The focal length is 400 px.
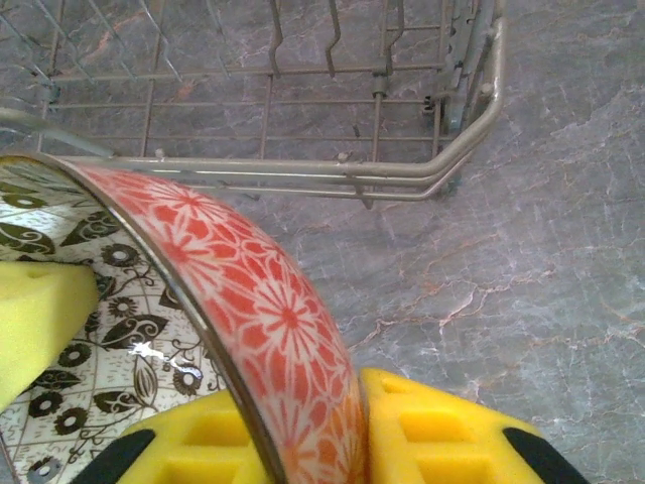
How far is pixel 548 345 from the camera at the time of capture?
283mm

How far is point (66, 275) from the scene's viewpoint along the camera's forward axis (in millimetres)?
104

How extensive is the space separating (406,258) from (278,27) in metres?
0.238

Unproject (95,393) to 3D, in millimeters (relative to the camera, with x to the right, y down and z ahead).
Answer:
(-74, 50, 125)

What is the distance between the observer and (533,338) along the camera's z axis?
0.286m

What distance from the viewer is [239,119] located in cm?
35.5

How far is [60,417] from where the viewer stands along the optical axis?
0.393ft

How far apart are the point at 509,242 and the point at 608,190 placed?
0.261 feet

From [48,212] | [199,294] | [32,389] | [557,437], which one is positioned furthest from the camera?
[557,437]

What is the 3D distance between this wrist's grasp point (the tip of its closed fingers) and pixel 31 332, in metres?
0.075

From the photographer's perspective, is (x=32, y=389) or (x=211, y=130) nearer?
(x=32, y=389)

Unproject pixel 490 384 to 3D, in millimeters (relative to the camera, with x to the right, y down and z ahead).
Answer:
(120, 107, 288)

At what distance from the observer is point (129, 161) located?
18.9 centimetres

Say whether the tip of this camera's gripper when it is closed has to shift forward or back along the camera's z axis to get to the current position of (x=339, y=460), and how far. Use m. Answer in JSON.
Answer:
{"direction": "back", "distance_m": 0.036}

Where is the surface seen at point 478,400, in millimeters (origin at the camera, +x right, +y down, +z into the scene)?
(112, 119, 289)

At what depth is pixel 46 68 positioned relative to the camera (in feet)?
1.338

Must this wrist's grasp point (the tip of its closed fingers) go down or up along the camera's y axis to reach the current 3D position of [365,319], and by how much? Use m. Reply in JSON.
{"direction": "down", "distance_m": 0.028}

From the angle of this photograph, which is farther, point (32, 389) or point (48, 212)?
point (32, 389)

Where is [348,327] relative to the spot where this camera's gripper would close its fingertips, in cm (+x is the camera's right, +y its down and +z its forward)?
(1.7, 3.5, 22.1)

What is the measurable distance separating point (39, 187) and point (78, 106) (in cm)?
38.8

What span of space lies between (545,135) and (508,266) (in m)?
0.105

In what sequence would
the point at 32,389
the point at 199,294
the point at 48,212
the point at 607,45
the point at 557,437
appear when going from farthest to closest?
the point at 607,45
the point at 557,437
the point at 32,389
the point at 48,212
the point at 199,294

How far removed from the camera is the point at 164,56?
38.0 centimetres

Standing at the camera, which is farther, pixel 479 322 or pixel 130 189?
pixel 479 322

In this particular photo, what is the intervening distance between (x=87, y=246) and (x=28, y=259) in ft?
0.046

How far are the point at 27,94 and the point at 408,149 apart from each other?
1.308ft

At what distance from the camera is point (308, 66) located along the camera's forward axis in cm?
34.7
